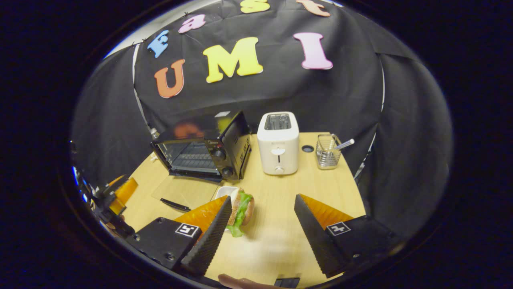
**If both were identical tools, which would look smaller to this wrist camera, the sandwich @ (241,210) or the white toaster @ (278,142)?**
the white toaster

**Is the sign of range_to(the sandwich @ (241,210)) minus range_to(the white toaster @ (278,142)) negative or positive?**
negative

